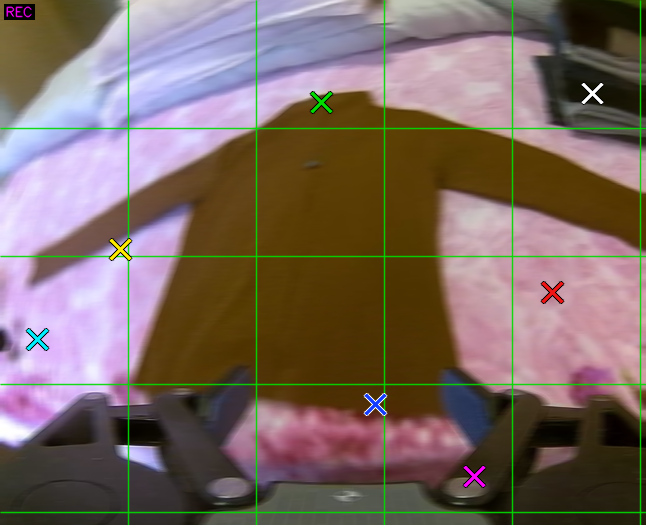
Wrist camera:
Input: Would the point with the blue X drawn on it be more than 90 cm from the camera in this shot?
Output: No
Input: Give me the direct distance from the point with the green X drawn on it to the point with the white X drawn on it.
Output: 49 cm
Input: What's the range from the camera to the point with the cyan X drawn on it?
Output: 60 cm
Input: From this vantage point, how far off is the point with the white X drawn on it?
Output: 46 cm
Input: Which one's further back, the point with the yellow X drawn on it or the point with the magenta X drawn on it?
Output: The point with the yellow X drawn on it
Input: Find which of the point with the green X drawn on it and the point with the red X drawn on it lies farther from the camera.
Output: The point with the green X drawn on it
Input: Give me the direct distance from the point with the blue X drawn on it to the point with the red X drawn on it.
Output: 24 cm
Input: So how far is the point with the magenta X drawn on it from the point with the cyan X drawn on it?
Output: 79 cm
